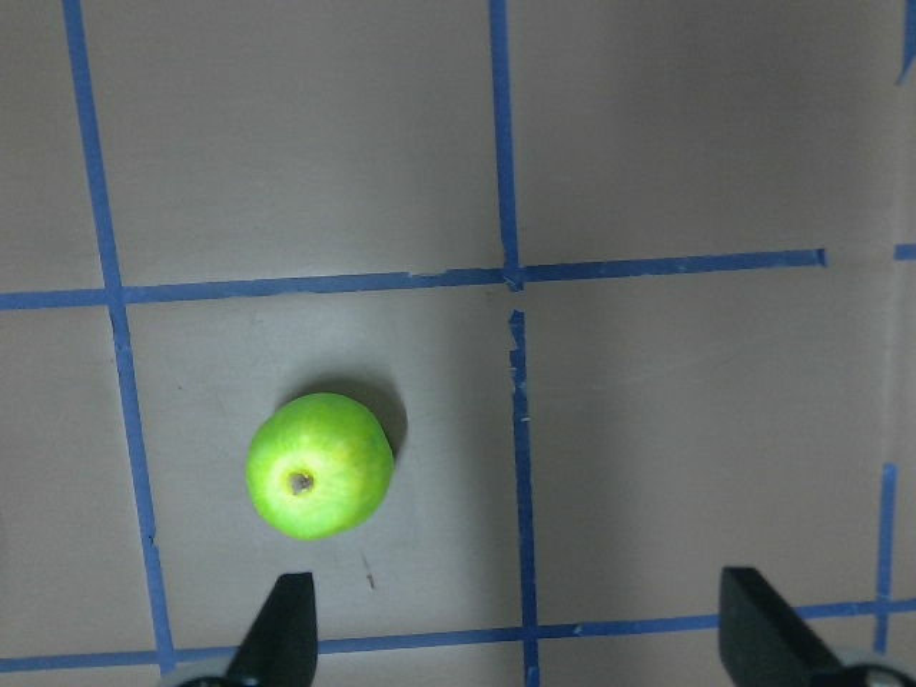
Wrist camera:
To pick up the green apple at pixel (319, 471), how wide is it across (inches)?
3.1 inches

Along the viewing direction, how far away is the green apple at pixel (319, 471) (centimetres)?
35.4 centimetres

